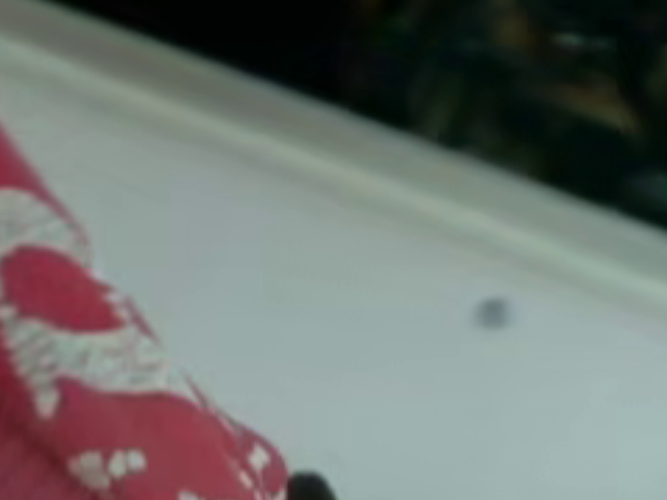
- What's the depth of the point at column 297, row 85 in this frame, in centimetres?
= 51.0
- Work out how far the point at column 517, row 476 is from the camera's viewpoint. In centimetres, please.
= 55.4
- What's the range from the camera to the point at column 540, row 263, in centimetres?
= 49.5
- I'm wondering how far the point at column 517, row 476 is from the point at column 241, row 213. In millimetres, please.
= 229
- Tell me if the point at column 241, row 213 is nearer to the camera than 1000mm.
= yep
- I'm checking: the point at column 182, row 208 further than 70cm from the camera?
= nope
